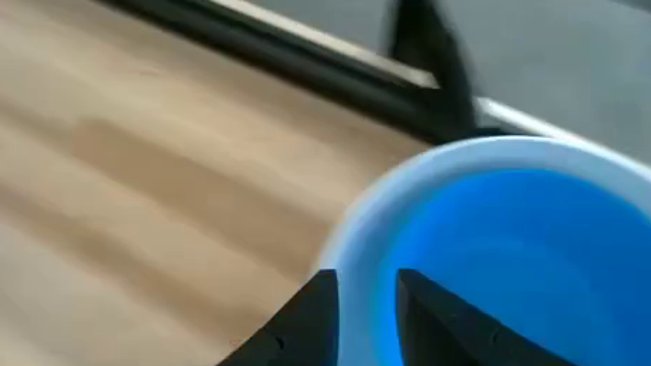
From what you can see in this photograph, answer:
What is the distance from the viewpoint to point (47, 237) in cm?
23.2

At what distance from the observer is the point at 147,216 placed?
0.776ft

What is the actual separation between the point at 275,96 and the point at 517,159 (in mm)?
141

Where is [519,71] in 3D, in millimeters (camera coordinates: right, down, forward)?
(502, -289, 1197)

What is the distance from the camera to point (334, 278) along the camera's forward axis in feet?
0.32

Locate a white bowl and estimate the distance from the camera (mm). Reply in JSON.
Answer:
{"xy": [354, 235], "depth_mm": 168}

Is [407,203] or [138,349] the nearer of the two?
[407,203]

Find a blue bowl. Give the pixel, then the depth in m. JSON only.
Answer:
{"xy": [546, 278], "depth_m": 0.192}

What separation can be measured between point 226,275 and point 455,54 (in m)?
0.16

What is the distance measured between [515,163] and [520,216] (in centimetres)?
2.3

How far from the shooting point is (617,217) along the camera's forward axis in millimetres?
182

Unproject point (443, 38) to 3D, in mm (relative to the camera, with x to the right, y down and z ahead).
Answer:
(58, -71, 231)

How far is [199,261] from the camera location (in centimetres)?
22.5

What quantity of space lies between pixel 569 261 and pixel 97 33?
0.29 metres

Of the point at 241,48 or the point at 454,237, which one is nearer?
the point at 454,237

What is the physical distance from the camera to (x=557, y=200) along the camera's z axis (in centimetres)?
18.8

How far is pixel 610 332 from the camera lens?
179 millimetres

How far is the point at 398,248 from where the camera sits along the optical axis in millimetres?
178

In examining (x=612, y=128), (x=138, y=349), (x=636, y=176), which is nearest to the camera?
(x=636, y=176)
